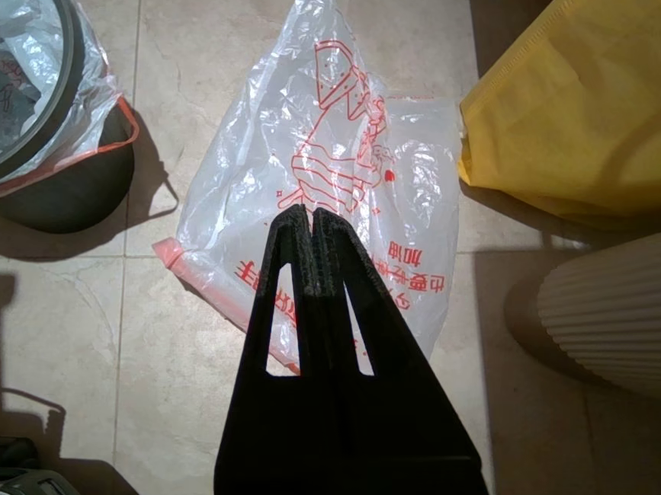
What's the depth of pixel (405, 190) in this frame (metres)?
0.602 m.
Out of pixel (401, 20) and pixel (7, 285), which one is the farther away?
Pixel (401, 20).
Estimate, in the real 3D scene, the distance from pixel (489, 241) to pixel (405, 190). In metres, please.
0.179 m.
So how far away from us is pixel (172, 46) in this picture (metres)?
0.706 m.
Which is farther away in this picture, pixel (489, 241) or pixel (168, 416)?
Pixel (489, 241).
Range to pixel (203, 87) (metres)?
0.701 m.
